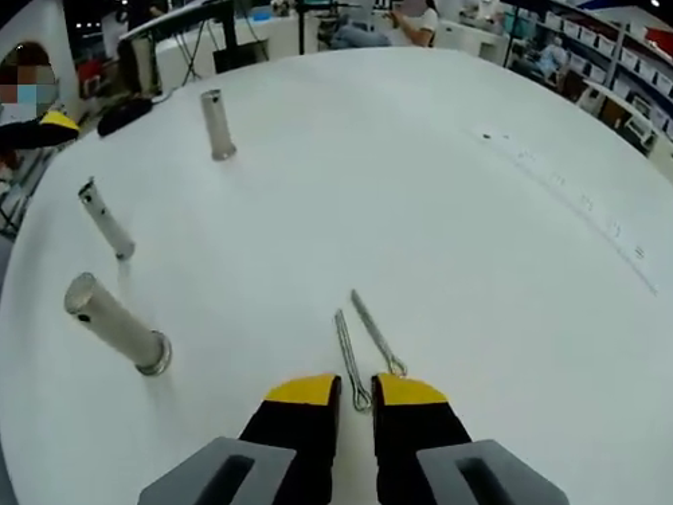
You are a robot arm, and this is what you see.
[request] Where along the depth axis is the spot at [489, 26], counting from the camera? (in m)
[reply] Roughly 2.587 m.
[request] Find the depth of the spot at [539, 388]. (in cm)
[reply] Its depth is about 11.1 cm.
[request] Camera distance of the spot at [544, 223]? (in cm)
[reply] Estimated at 18.9 cm.
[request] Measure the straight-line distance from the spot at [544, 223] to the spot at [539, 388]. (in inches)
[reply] Straight line: 5.5 in.
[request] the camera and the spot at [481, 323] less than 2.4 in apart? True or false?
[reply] False
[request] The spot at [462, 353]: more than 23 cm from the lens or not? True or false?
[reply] False
